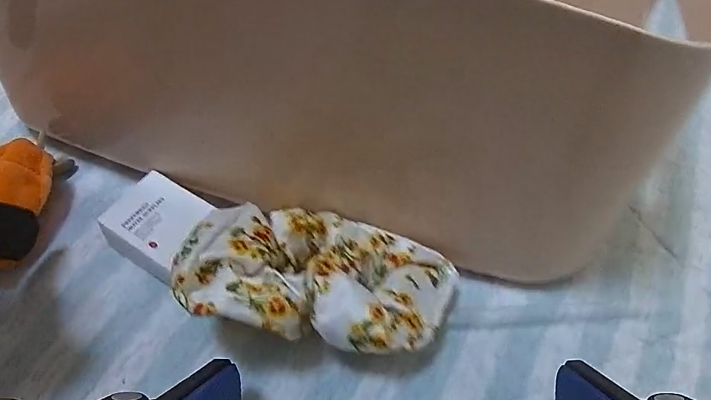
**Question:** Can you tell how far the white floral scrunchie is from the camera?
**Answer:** about 17 centimeters

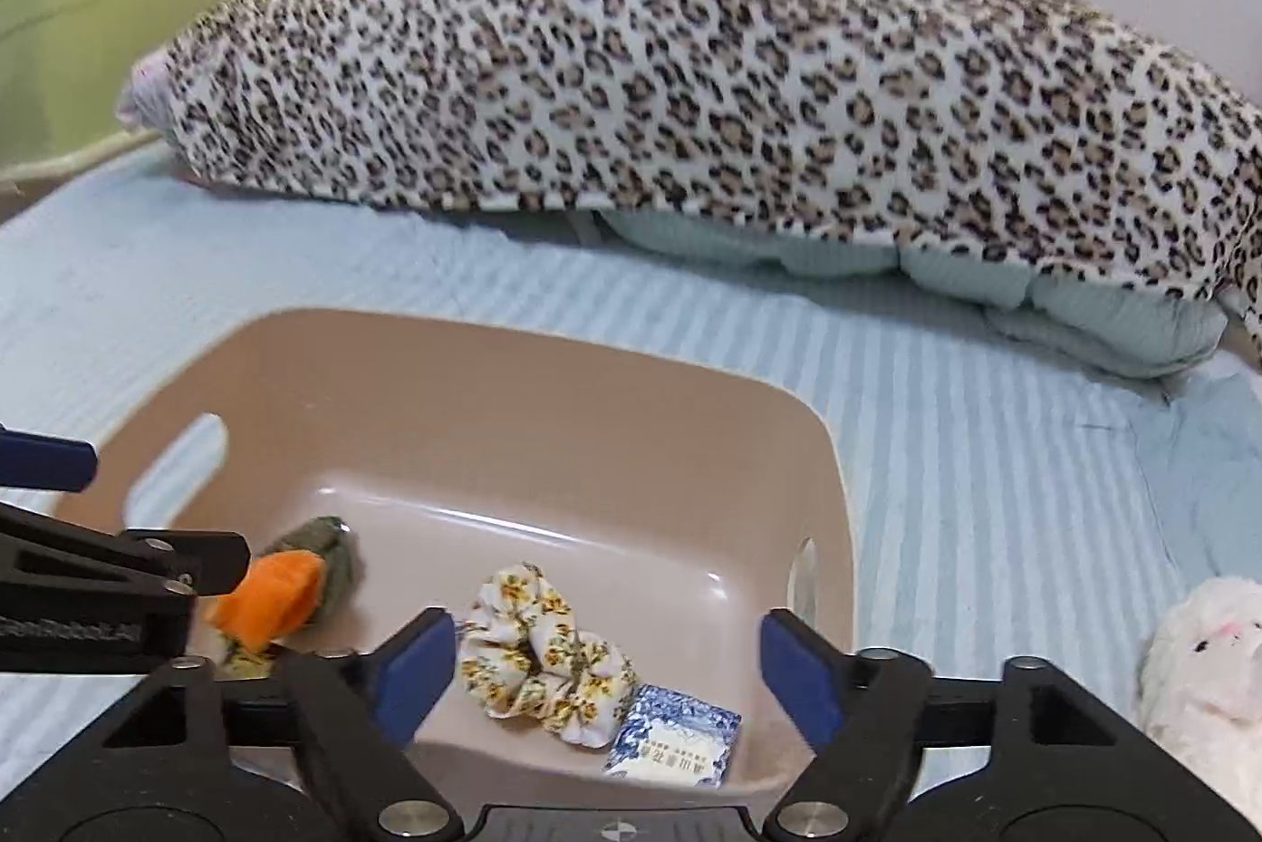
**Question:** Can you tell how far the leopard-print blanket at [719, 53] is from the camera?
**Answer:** about 50 centimeters

